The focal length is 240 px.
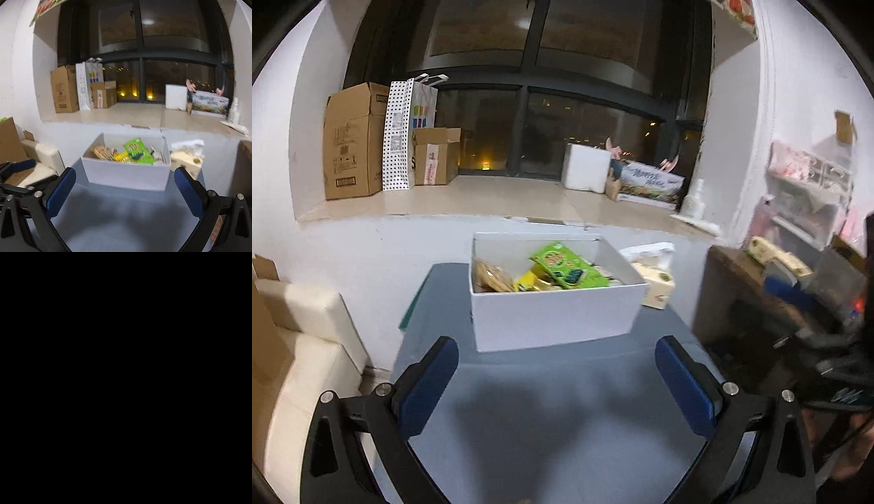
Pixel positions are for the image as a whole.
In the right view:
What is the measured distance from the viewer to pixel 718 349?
40.40 inches

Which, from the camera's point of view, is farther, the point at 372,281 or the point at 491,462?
the point at 372,281

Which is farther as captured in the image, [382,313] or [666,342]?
[382,313]

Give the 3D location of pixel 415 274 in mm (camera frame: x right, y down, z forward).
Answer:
(-387, 17, 562)

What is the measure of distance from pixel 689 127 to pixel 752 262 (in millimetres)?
700

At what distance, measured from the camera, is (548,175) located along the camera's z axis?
1.037 metres

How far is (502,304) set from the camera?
314mm

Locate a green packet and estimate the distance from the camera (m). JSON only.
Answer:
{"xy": [569, 265], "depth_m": 0.446}

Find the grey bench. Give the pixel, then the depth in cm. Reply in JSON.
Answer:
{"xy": [564, 407], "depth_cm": 29.4}

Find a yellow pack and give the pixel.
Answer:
(533, 286)

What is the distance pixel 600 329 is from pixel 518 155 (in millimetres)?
854

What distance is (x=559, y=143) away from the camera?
38.41 inches

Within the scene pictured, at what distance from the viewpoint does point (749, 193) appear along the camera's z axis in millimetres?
614

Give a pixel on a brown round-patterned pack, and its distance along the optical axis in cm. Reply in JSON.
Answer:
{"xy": [493, 277], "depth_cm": 37.0}

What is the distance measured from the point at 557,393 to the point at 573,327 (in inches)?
4.38

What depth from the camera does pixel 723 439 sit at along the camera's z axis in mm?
43

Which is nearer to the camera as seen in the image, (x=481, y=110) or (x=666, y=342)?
(x=666, y=342)

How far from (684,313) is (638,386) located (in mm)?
637

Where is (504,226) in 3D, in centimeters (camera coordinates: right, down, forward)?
(-12.7, -9.7, 54.9)

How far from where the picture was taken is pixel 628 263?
44.4 centimetres

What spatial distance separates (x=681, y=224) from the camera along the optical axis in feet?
2.484
